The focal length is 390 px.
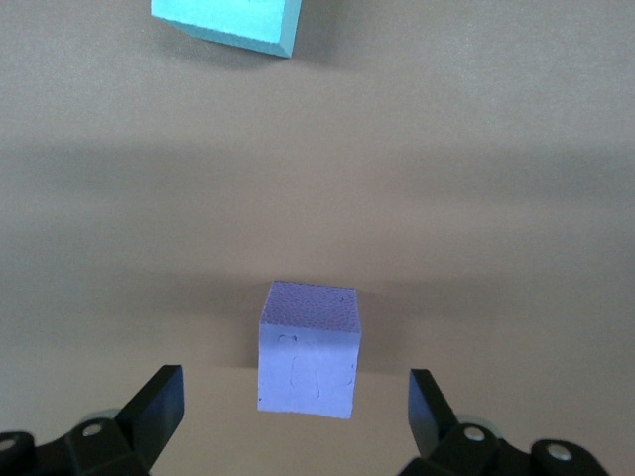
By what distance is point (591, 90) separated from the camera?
22.7 centimetres

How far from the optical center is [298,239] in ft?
0.864

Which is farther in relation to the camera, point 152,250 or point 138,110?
point 152,250

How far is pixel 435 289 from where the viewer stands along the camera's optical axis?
27.3 centimetres

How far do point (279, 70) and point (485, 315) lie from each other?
0.219 metres

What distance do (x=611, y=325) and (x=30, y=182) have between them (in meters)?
0.420

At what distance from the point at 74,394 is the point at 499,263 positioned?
1.133 feet

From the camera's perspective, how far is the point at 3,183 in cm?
25.4

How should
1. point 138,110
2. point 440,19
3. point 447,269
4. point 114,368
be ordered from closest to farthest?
point 440,19
point 138,110
point 447,269
point 114,368

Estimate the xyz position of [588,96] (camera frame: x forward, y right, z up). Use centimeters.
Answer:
(22.9, 16.1, 8.7)

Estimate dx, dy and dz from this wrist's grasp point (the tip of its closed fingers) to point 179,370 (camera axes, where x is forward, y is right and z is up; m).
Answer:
(-0.016, -0.045, 0.013)

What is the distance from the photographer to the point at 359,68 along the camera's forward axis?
226mm

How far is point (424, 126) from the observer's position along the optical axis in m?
0.237

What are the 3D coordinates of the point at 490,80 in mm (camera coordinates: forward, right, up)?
(227, 101, 96)

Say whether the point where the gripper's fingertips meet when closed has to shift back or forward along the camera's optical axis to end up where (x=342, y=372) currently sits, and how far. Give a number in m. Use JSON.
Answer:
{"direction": "forward", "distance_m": 0.063}

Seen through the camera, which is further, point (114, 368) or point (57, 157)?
point (114, 368)

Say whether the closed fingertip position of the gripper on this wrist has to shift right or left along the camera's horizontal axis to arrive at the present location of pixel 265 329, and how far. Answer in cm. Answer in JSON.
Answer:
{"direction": "left", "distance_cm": 2.1}

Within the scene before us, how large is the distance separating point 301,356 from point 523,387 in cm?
19.2

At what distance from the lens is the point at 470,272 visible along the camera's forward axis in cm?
26.8

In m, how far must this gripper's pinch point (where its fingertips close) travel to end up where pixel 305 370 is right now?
0.064

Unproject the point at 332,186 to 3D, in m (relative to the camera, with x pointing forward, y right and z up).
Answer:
(0.251, 0.008, 0.036)

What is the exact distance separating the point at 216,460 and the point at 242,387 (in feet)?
0.273

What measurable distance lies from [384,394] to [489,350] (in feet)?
0.287

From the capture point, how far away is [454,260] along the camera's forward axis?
26.6cm

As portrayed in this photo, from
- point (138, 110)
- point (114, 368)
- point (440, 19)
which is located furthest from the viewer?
point (114, 368)

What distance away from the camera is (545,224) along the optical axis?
256 millimetres

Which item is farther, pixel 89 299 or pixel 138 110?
pixel 89 299
